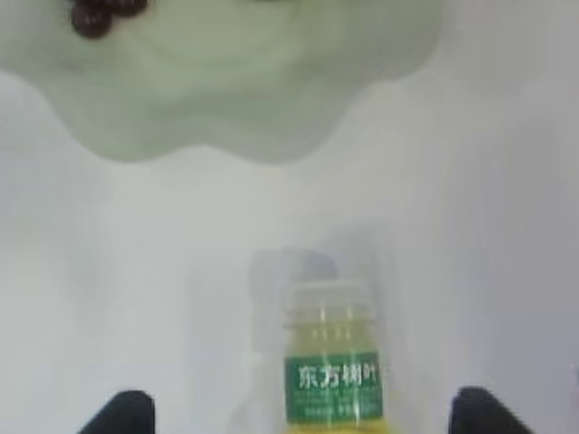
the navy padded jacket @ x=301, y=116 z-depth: can't see any navy padded jacket
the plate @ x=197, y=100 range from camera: 38.2 centimeters
